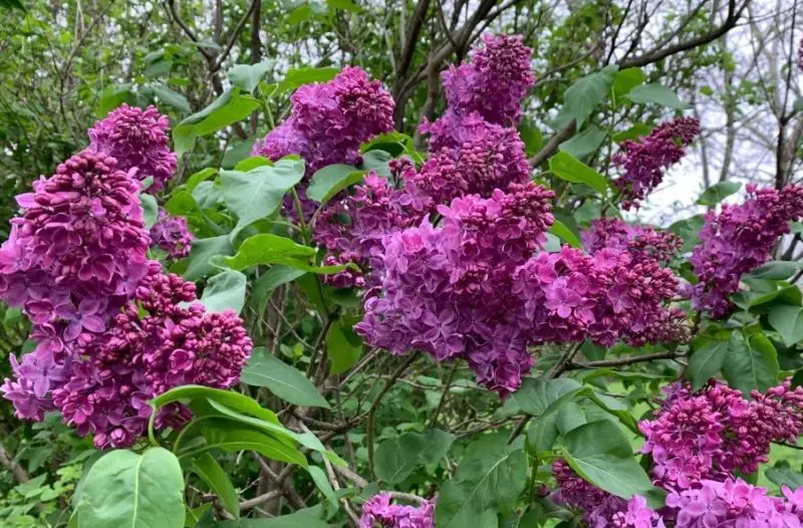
Q: The purple lilac flower cluster at (516, 288) — real length? Report lengths in cm. Digits only.
A: 17.7
Q: How far away from the viewer does the green leaf at (236, 440) sit? Report lengths in cm. Digits only.
A: 56.8
Q: What distance separates the green leaf at (236, 440) from the purple lilac flower cluster at (516, 288)? Report lengths in cm. Digits only.
A: 17.5
Q: What depth does the camera see the purple lilac flower cluster at (516, 288) at? Report lengths in cm. Digits only.
A: 62.4
